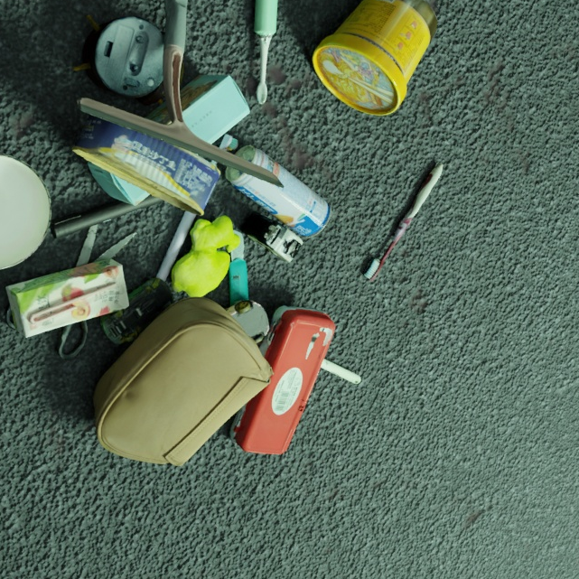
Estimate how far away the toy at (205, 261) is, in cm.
97.9
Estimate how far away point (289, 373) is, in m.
1.03
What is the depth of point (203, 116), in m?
0.88
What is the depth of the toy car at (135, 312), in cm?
95.2
